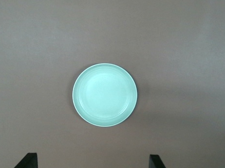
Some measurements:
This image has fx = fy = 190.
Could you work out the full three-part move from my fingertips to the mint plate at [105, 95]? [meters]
0.01 m to the right, 0.02 m up, 0.44 m forward
